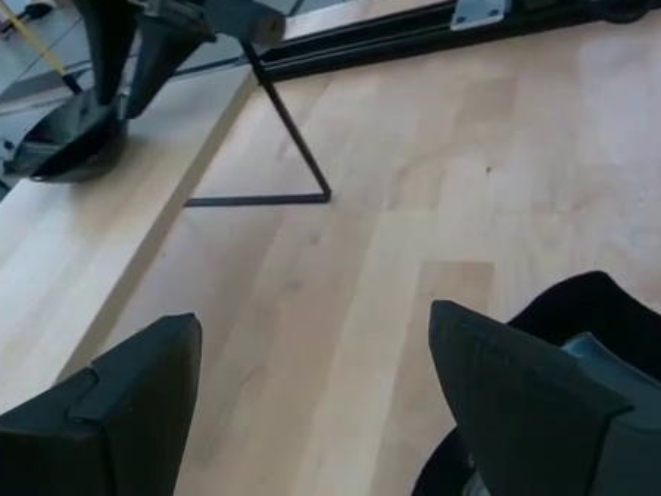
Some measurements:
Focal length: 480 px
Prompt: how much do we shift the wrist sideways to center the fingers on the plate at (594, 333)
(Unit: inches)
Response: 6.7 inches to the right

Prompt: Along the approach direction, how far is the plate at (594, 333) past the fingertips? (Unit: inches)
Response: 5.1 inches

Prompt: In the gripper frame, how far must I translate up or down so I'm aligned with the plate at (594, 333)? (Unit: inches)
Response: 3.3 inches down

